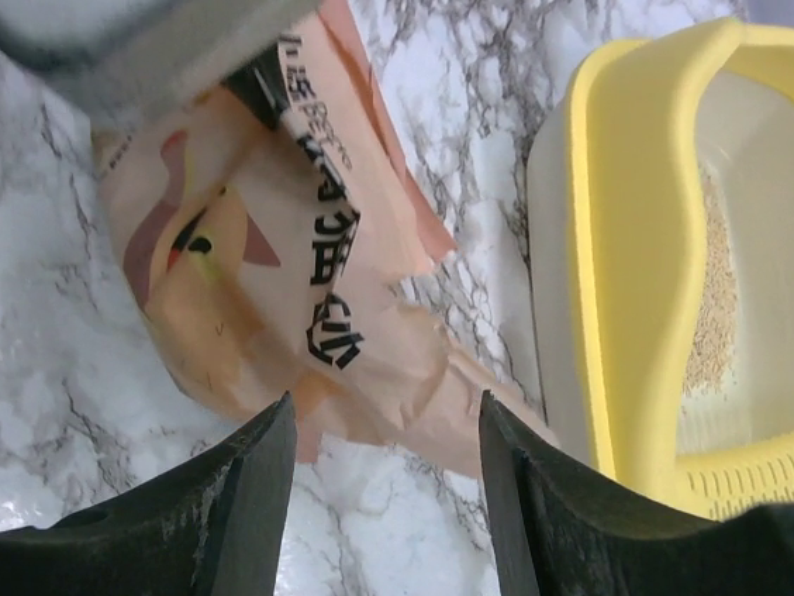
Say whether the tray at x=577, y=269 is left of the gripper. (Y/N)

N

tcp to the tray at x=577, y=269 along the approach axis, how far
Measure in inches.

6.7

